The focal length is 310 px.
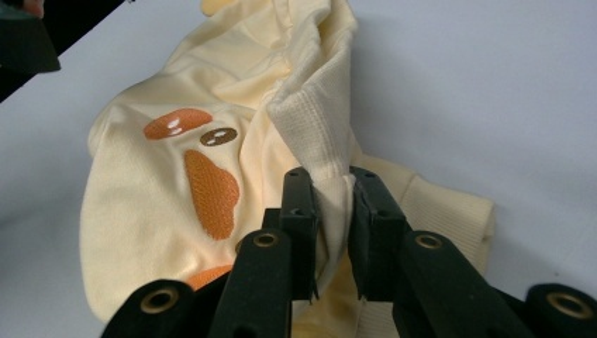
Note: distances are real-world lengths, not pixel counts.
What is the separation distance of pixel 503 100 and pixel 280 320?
181 millimetres

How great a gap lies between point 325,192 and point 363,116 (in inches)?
4.75

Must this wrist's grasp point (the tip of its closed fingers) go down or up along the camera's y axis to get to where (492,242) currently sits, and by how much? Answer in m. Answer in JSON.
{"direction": "down", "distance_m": 0.026}

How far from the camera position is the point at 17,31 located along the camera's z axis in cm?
10.8

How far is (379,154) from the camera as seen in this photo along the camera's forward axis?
0.181 metres

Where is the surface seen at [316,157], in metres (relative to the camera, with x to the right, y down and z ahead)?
(0.006, -0.004, 0.096)

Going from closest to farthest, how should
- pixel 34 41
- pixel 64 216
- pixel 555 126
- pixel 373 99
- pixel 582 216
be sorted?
pixel 34 41 < pixel 582 216 < pixel 555 126 < pixel 373 99 < pixel 64 216

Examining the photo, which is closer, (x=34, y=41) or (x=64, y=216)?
(x=34, y=41)

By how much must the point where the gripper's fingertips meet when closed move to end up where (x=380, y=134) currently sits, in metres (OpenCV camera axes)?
(0.042, -0.028, 0.075)

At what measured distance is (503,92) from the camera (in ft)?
0.568

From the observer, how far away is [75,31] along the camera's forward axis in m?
0.486

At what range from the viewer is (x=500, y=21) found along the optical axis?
199 mm

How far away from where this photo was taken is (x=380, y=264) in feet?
0.239

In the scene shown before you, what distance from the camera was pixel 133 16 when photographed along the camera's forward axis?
0.435 metres

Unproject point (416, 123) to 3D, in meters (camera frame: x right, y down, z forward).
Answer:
(0.071, -0.027, 0.183)

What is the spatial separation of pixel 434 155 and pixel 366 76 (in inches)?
3.15

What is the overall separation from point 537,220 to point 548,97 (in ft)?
0.236

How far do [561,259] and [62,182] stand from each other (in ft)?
1.213

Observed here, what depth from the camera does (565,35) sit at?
0.177m

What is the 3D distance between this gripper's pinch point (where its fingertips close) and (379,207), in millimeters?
38

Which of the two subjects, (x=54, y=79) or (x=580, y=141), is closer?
(x=580, y=141)

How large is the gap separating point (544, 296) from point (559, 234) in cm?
10.4

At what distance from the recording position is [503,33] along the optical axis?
0.194 m

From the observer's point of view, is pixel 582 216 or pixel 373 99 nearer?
pixel 582 216

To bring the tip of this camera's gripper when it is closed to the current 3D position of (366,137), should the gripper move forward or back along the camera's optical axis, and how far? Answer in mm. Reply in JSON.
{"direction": "forward", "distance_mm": 78}

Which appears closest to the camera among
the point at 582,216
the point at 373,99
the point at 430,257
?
the point at 430,257

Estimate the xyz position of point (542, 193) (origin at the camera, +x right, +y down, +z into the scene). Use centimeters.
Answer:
(11.3, 1.1, 14.0)
